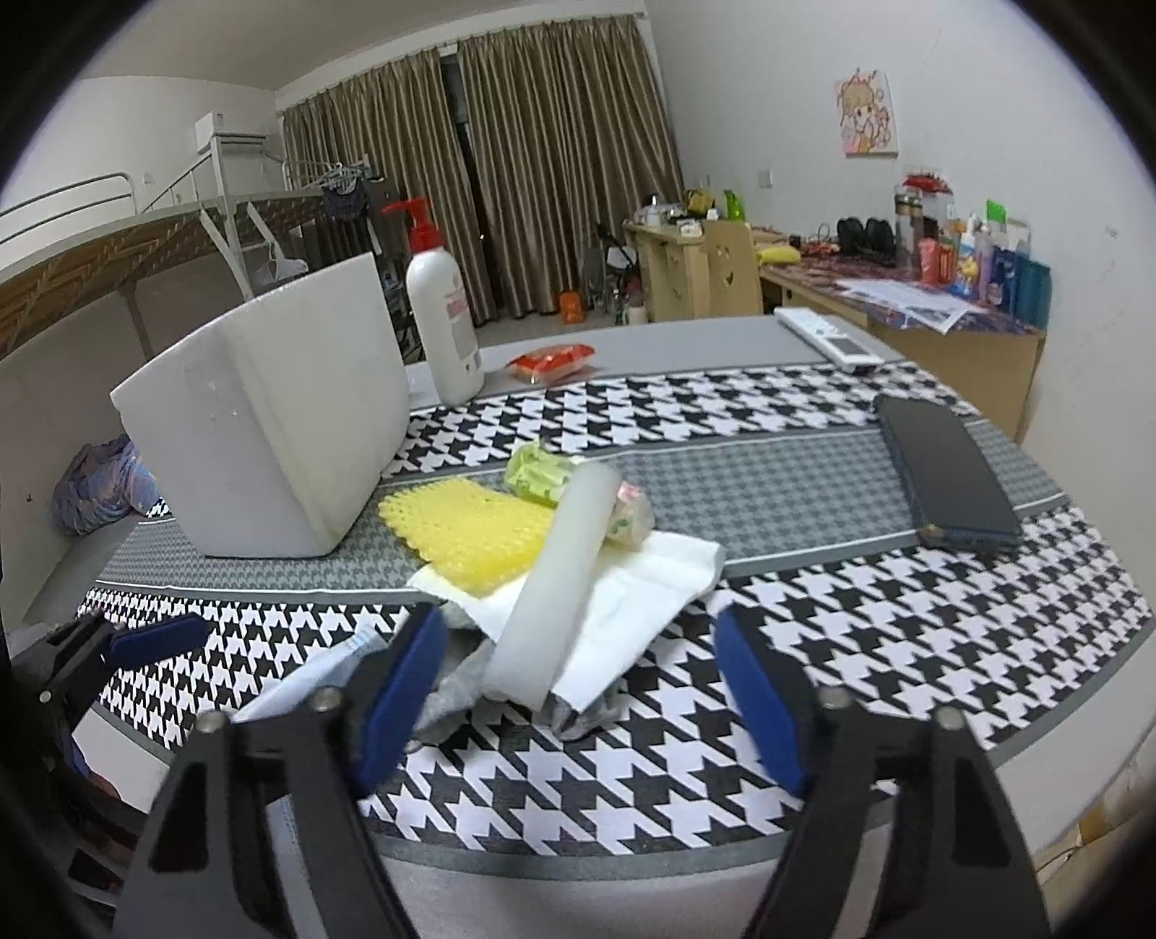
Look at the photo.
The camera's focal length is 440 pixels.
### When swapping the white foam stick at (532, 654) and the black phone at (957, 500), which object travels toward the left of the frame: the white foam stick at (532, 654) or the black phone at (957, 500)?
The black phone.

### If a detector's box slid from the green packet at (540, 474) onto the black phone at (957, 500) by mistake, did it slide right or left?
Right.

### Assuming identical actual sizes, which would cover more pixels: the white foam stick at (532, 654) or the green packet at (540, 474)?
The white foam stick.

